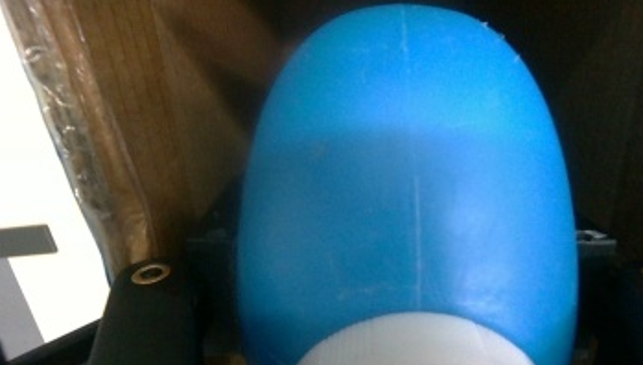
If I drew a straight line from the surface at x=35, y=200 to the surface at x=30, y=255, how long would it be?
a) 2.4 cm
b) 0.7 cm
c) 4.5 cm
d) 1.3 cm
c
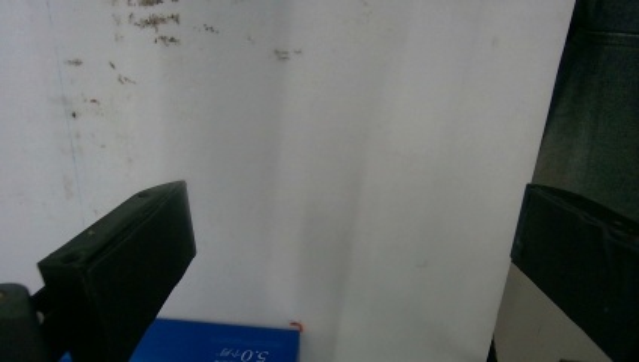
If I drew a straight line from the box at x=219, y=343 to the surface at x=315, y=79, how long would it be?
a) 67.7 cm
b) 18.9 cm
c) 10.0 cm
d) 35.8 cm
b
